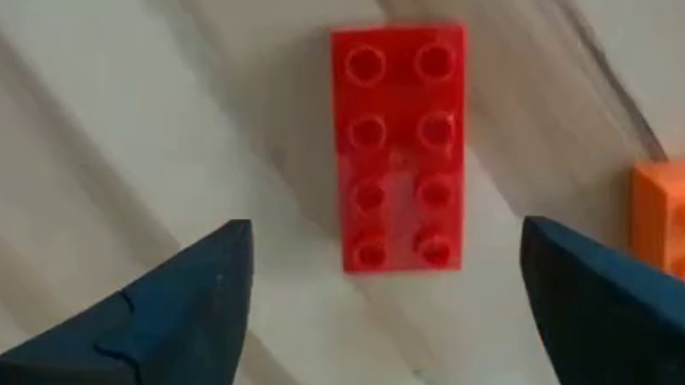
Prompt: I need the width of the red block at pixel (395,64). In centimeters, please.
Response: I'd say 3.1cm.

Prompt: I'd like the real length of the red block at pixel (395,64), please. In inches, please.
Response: 2.5in end to end.

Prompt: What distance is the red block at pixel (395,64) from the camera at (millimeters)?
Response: 134mm from the camera.

